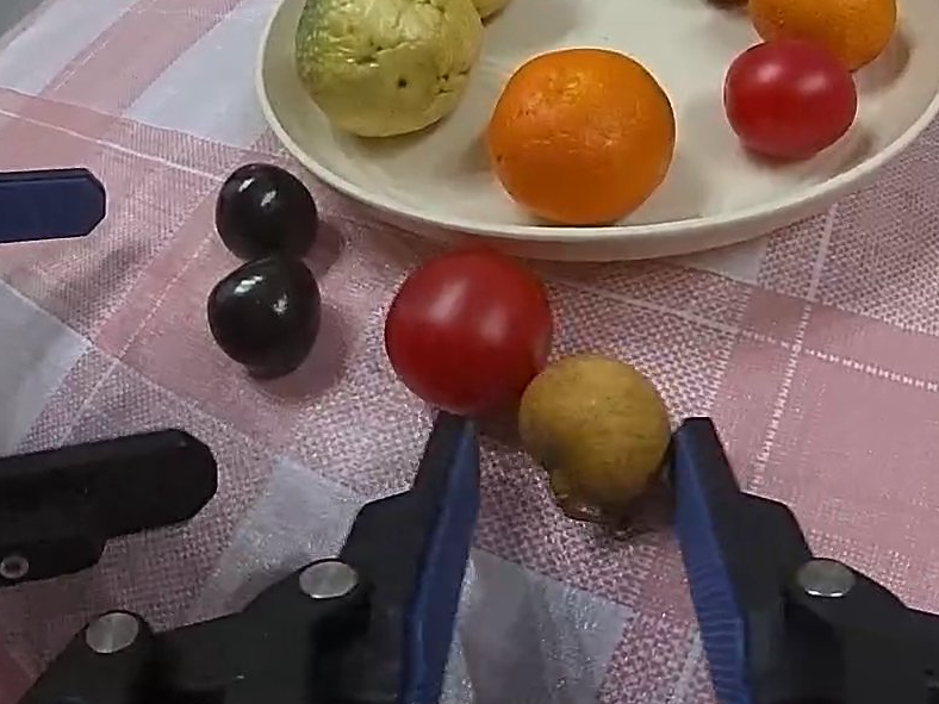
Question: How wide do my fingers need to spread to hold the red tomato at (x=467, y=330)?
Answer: approx. 1.2 inches

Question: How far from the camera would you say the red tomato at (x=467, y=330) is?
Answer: approx. 4.9 inches

